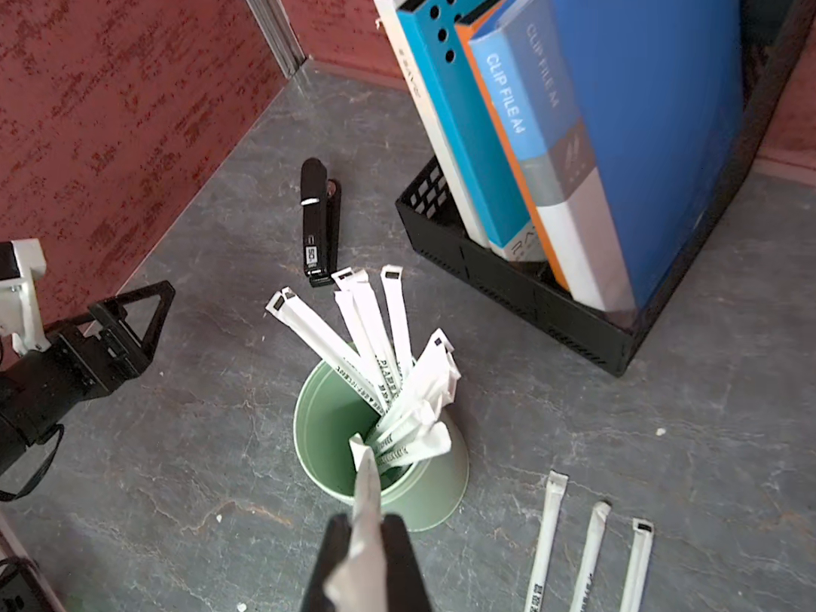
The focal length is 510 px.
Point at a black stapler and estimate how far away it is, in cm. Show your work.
Location: (319, 222)
Edges: (320, 160), (320, 286)
Span in pixels = 286 - 160 = 126 px
Physical span ≈ 14.7 cm
Distance from the camera = focal length * physical span / span in pixels = 510 * 14.7 / 126 = 59.5 cm
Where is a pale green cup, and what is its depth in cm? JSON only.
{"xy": [428, 494], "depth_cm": 39.5}
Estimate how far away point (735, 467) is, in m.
0.405
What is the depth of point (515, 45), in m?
0.287
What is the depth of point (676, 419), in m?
0.433
